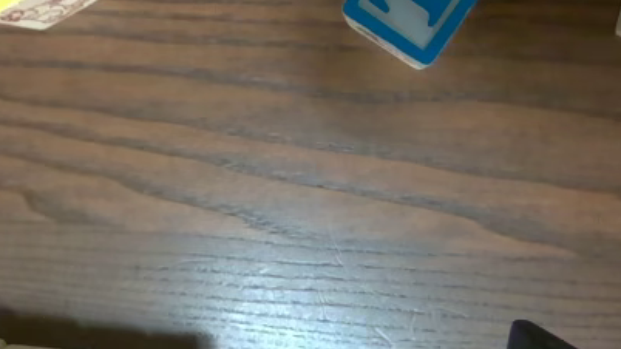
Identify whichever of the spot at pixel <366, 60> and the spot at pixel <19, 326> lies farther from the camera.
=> the spot at pixel <19, 326>
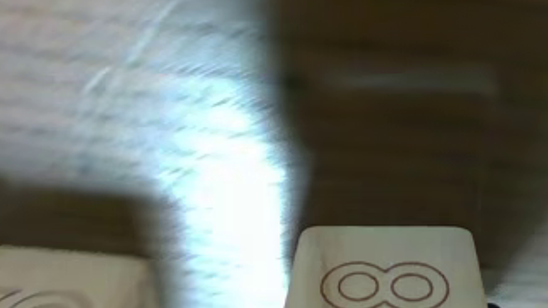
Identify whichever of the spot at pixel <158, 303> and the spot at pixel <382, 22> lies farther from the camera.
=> the spot at pixel <158, 303>
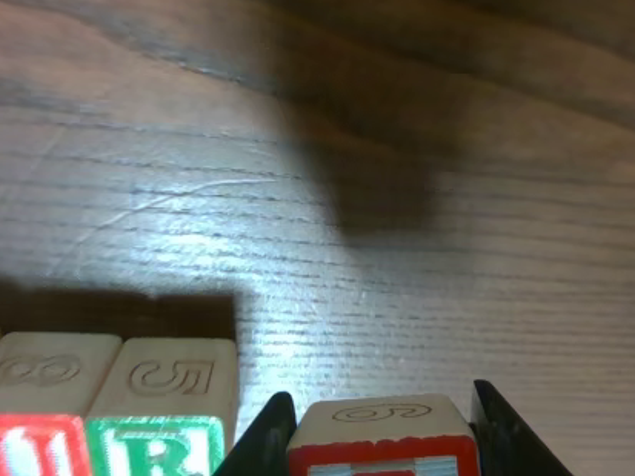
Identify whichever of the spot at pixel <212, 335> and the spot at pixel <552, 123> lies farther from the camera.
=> the spot at pixel <212, 335>
